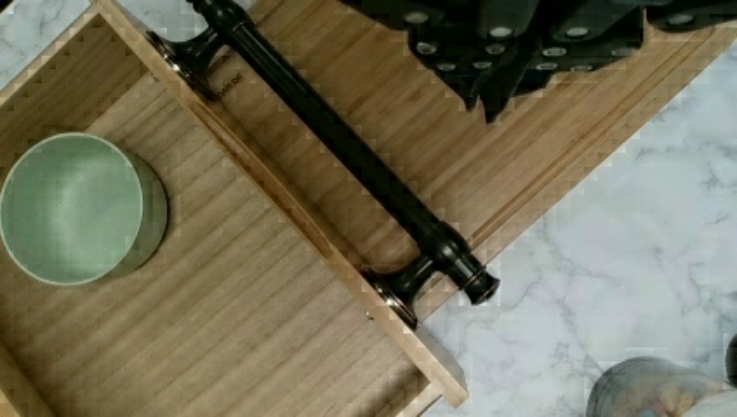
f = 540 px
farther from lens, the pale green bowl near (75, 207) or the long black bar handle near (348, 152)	pale green bowl
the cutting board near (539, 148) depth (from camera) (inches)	17.1
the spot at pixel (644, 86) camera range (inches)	17.0
